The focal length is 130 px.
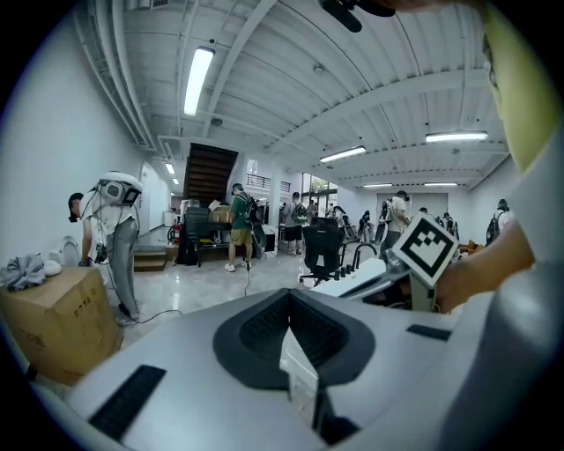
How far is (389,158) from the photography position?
2927mm

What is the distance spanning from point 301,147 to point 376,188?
11.777 feet

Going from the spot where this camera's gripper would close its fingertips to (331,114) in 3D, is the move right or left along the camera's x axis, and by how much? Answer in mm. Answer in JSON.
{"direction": "right", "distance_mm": 771}

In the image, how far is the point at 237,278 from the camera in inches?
79.24

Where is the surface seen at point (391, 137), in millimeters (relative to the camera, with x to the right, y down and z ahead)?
(2306, -1871, 2114)

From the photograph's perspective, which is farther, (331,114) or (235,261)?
(235,261)

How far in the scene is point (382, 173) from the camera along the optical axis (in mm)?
4069

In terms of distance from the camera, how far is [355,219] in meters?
4.642

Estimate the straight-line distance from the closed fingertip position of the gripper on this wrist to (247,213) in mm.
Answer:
2206

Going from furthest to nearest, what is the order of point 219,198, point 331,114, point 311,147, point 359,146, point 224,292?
point 219,198 > point 311,147 > point 359,146 > point 331,114 > point 224,292

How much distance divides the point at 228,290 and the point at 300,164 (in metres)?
3.825

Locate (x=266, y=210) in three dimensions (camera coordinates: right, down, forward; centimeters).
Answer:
(-57.4, -44.0, 410.7)

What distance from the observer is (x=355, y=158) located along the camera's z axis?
3344mm

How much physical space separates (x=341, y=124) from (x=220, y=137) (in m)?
2.598

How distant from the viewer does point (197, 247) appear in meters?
2.261

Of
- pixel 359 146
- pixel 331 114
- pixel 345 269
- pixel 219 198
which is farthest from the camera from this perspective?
pixel 219 198

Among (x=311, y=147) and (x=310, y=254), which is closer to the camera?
(x=310, y=254)

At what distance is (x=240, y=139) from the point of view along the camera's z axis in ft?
9.252

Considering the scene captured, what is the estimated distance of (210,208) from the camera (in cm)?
293.8

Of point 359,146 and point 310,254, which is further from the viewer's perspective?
point 359,146

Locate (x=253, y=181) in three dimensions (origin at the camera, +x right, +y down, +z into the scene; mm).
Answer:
(-1318, -1802, 5321)

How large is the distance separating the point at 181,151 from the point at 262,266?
12.152 ft

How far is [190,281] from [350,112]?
3.575 m

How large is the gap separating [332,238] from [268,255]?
6.771 feet

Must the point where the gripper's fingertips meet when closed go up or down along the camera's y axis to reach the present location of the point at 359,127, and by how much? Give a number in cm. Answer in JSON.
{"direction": "up", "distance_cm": 196.8}

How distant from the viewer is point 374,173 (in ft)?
14.051

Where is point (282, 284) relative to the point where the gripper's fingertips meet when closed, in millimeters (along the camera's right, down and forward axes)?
(-49, 905, 1905)
